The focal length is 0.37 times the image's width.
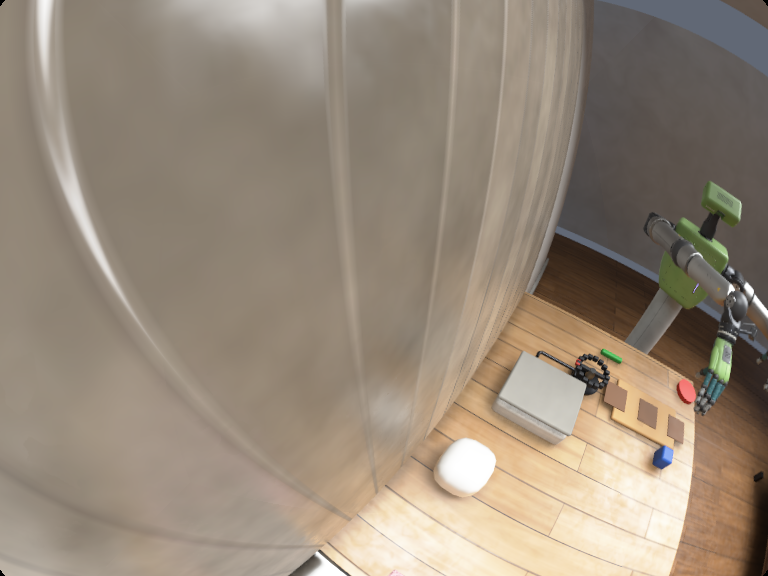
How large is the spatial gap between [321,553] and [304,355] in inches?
22.32

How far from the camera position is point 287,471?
0.15m

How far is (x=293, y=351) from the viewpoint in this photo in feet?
0.38

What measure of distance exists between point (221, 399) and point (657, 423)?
3.408 ft

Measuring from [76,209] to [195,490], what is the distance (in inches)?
5.18

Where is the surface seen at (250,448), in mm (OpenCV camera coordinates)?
(-66, 80, 117)

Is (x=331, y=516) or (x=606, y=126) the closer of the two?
(x=331, y=516)

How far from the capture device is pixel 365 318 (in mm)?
151

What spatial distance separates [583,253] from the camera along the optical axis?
2.92 meters

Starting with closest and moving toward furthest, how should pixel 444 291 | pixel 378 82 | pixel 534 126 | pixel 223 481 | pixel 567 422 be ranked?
pixel 378 82
pixel 223 481
pixel 444 291
pixel 534 126
pixel 567 422

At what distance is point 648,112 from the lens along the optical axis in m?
1.82

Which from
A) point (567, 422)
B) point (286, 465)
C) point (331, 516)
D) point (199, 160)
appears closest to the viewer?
point (199, 160)

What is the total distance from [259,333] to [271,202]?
47 millimetres

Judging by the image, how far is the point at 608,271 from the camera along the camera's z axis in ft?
8.70

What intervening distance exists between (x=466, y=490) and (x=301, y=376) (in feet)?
1.59

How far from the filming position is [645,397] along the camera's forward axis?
584 millimetres

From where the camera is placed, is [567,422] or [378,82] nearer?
[378,82]

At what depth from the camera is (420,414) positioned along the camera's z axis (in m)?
0.39

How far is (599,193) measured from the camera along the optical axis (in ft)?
9.21

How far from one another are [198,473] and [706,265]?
1.01 m

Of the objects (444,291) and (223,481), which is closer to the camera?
(223,481)

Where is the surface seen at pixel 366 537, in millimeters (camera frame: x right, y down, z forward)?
(-35, 499, 421)

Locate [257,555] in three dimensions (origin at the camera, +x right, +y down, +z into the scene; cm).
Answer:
(-12.9, 27.2, 18.1)
